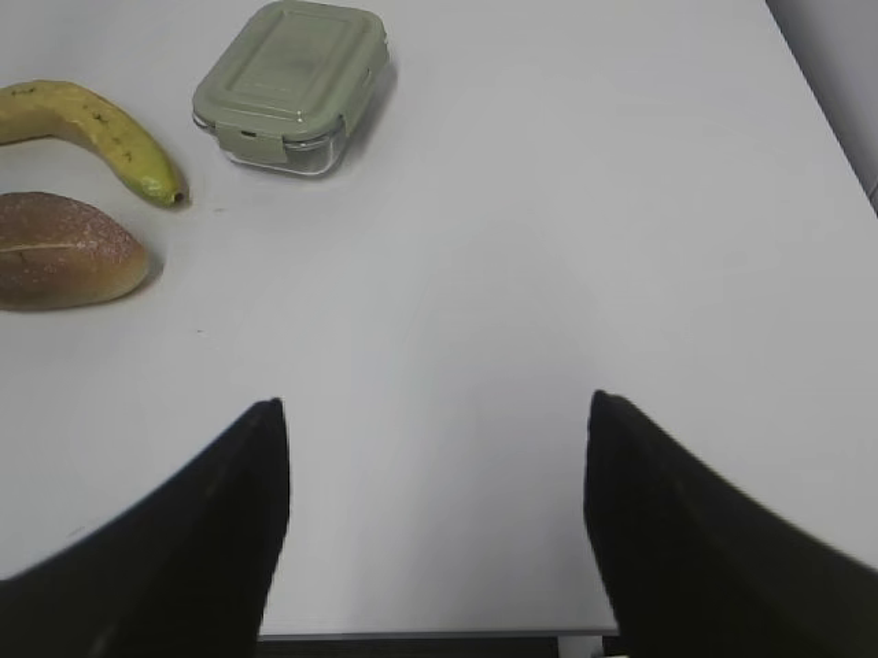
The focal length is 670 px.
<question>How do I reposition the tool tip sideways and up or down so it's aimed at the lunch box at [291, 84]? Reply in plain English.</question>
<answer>8.8 centimeters left and 2.1 centimeters up in the gripper's own frame.</answer>
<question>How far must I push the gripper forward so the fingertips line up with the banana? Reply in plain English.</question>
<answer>About 37.5 centimeters along the axis.</answer>
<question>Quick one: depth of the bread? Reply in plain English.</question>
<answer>Looks like 37.8 centimeters.</answer>
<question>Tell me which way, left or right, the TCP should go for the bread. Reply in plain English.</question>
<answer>Left, as far as I can tell.</answer>
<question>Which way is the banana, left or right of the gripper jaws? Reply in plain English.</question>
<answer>Looks like left.</answer>
